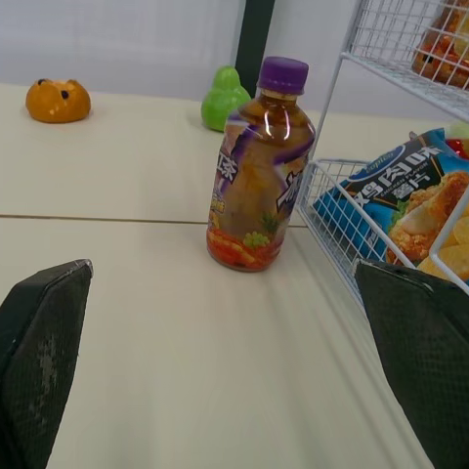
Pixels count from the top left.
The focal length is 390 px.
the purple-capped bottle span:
15.2 cm.
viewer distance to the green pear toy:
53.6 cm.
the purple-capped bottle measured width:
5.9 cm.
